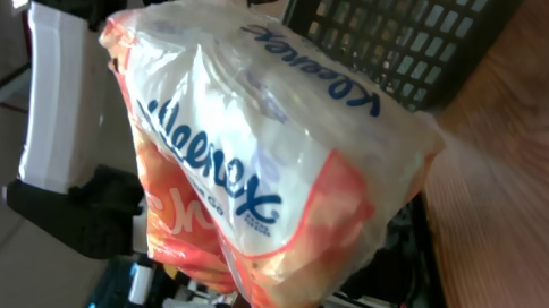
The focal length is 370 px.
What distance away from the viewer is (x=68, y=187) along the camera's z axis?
37.4cm

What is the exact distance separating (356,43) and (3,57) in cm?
339.5

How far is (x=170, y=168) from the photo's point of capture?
0.084 m

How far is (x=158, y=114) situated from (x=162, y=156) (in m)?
0.011

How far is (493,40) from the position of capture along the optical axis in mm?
487

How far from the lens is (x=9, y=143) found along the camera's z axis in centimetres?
339.0

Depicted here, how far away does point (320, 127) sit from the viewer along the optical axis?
6.6cm

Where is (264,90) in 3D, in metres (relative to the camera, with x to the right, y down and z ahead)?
(-0.002, -0.012, 0.070)

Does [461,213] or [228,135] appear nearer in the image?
[228,135]

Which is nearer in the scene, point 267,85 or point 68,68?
point 267,85

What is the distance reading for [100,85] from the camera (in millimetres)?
350

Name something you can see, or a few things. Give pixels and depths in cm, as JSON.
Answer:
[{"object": "pack", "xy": [254, 165], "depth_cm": 6.7}, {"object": "dark basket", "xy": [412, 18], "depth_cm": 47.1}]

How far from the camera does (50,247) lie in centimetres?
352.0

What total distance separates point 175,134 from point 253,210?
2.3cm

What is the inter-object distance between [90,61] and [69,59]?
16 mm

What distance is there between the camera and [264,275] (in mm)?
67

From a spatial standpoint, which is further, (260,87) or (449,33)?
(449,33)

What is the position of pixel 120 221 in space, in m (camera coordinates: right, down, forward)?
(-0.165, 0.073, 0.397)
